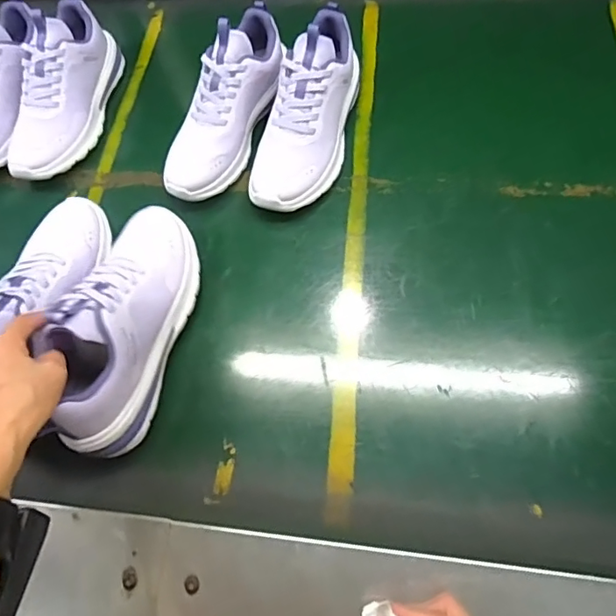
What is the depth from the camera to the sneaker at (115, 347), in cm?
52.3
